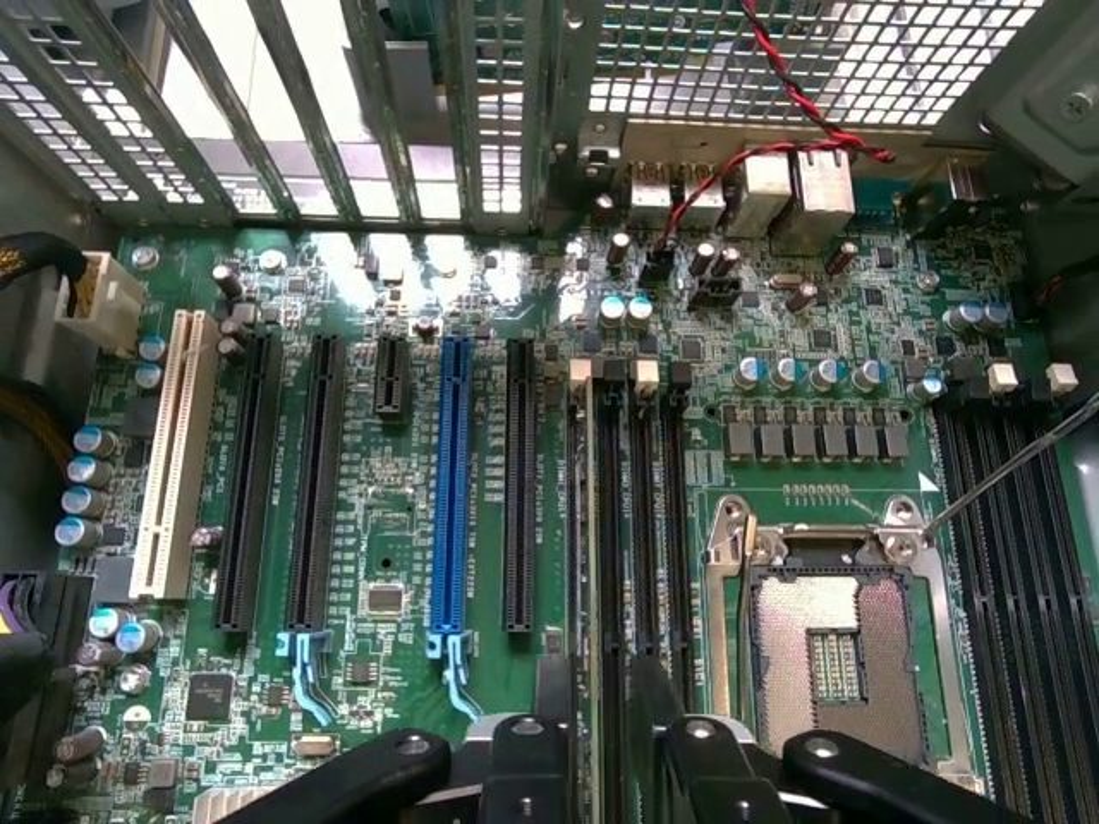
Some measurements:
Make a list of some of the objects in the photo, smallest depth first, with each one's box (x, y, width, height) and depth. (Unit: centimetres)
1. red and black cable: [1035, 254, 64, 53]; 21.6 cm
2. green motherboard: [64, 216, 982, 608]; 22.4 cm

